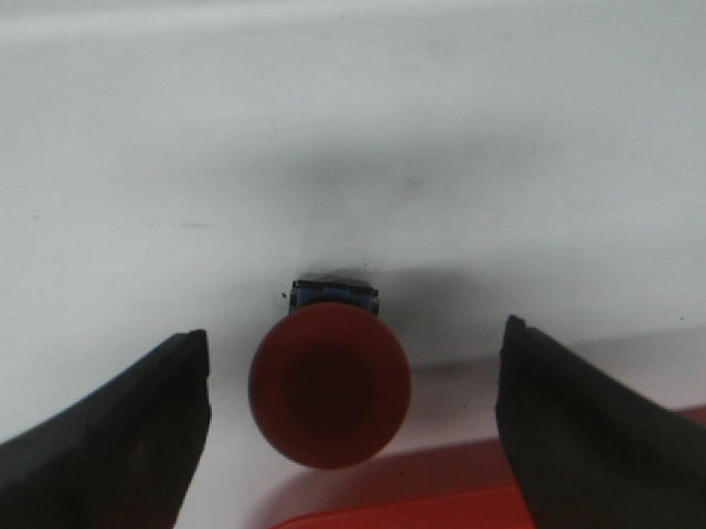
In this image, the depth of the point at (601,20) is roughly 209 mm.
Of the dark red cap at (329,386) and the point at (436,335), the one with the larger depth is the point at (436,335).
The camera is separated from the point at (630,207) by 210 mm.
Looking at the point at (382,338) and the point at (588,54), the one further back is the point at (588,54).
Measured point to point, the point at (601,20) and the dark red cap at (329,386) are 175 mm apart.
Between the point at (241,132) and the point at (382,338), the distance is 105 mm.
